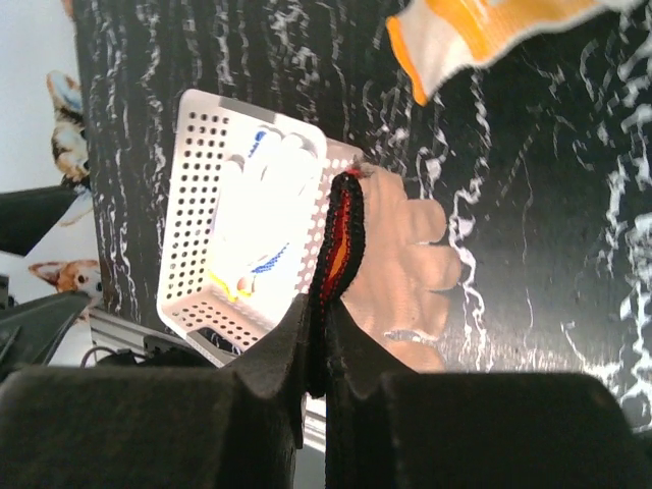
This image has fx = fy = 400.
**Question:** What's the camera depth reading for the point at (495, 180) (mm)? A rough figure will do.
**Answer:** 348mm or so.

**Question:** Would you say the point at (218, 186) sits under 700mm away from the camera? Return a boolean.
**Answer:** true

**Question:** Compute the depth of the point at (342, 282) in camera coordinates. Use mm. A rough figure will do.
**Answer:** The camera is 131mm from the point at (342, 282).

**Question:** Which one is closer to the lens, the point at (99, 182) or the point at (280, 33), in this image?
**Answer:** the point at (280, 33)

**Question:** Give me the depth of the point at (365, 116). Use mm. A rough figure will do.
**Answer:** I'd say 411mm.

